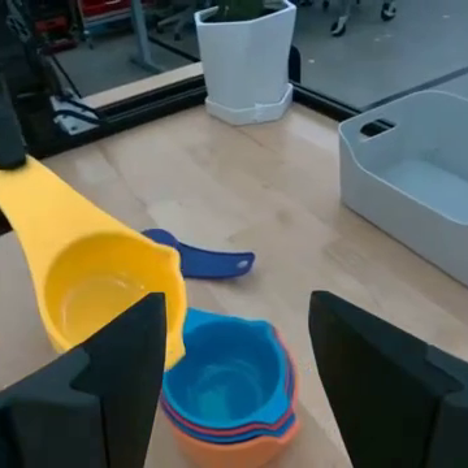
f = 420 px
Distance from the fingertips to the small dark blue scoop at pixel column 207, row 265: 11 inches.
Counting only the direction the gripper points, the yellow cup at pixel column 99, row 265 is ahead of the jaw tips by 3 inches.
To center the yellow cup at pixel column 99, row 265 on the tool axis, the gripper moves 2 inches to the left and 1 inch down.
